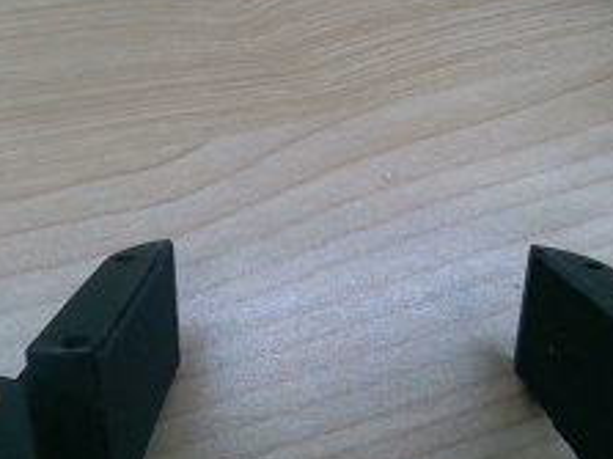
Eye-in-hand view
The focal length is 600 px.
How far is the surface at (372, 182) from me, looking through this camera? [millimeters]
129 mm or so.
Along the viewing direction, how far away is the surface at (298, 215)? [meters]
Approximately 0.124 m.
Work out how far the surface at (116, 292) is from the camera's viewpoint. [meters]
Approximately 0.077 m.
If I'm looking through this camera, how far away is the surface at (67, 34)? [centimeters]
Its depth is about 15.0 cm.
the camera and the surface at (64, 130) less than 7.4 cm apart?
no
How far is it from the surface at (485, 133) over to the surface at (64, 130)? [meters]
My estimate is 0.095 m.
